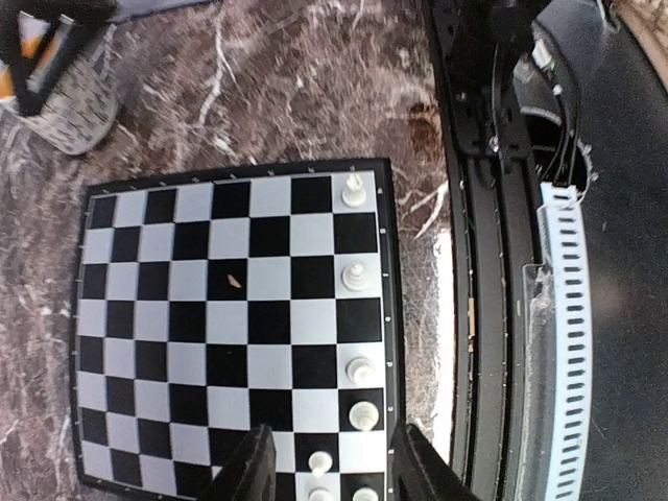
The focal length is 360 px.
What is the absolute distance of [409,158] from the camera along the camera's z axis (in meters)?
0.288

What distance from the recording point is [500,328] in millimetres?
250

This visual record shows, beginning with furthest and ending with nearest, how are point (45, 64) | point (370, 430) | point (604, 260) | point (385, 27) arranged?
point (385, 27), point (604, 260), point (370, 430), point (45, 64)

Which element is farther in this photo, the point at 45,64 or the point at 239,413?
the point at 239,413

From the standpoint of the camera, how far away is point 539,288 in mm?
250

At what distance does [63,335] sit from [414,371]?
0.317 meters

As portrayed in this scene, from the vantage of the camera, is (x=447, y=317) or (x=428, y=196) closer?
(x=447, y=317)

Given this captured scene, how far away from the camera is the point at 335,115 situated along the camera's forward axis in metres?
0.303

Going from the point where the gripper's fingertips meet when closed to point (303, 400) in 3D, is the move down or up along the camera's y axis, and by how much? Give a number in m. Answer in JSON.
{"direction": "down", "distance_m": 0.048}

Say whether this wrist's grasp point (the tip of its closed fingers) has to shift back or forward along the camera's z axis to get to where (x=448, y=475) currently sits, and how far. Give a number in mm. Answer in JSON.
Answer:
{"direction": "back", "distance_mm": 28}

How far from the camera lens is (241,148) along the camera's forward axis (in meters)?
0.302

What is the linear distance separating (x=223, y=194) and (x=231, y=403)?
0.159m

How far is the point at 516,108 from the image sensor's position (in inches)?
11.25

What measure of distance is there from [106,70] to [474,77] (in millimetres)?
415

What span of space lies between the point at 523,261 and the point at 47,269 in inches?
17.51

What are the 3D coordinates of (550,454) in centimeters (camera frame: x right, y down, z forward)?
(18.2, 16.4, 21.8)

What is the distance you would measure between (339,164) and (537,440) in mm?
273

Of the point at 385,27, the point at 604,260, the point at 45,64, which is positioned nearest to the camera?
the point at 45,64

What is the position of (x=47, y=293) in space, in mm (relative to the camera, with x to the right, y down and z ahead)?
(-279, 42, 284)

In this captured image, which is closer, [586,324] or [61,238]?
[586,324]

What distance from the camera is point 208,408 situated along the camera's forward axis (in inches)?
9.27

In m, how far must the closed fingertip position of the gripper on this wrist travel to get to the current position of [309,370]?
0.148

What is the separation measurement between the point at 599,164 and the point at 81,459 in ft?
1.817

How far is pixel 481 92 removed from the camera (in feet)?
0.927

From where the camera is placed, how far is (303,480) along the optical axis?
219 mm

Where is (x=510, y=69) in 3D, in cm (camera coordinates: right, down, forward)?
(15.2, -14.9, 24.0)

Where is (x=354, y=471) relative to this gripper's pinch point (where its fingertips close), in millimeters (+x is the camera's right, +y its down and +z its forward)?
(18, 99, 126)
